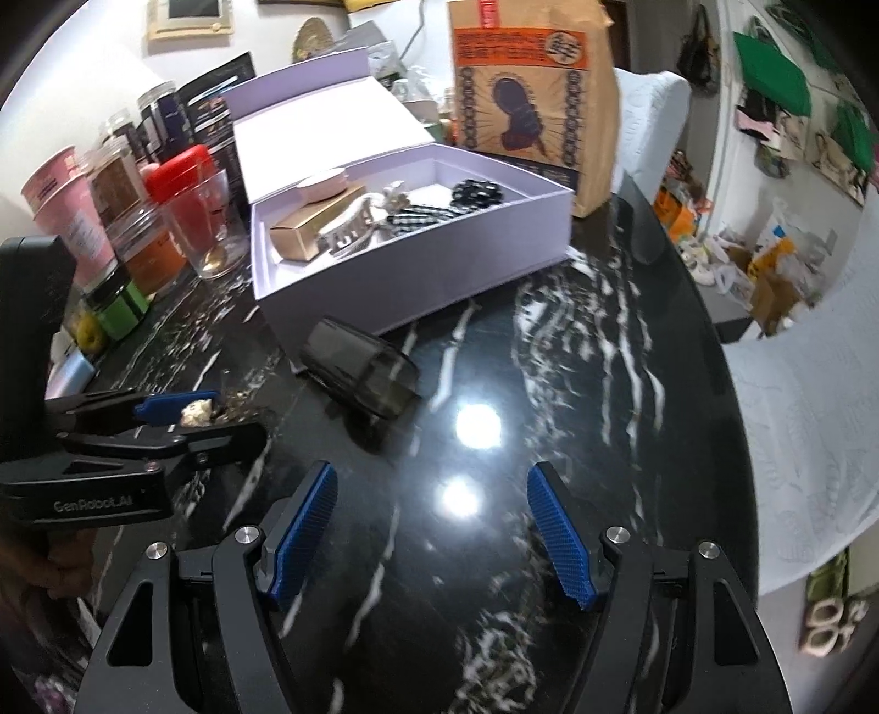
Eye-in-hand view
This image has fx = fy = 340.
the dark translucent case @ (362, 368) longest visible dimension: 6.4cm
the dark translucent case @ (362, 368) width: 3.1cm
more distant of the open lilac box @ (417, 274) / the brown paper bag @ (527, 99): the brown paper bag
